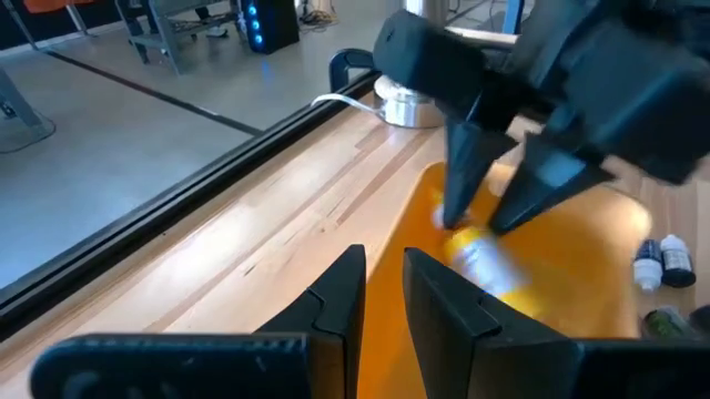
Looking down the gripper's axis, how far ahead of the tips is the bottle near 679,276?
13.0 centimeters.
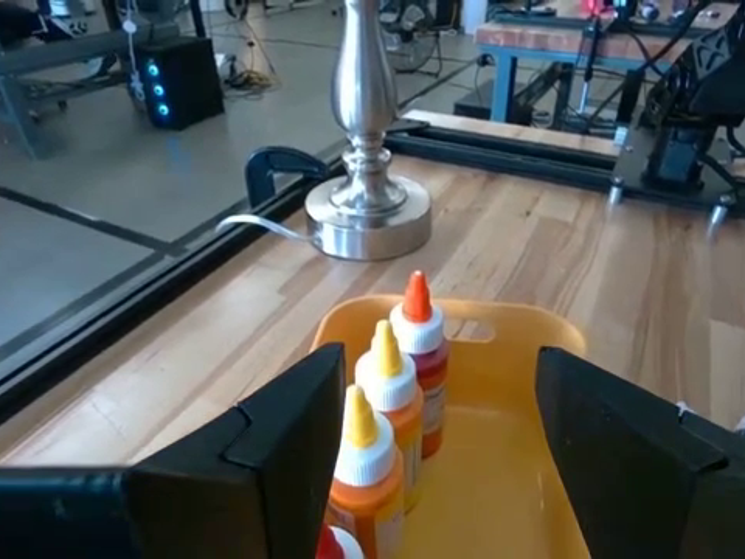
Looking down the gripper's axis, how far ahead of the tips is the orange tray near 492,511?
11.6 centimeters.
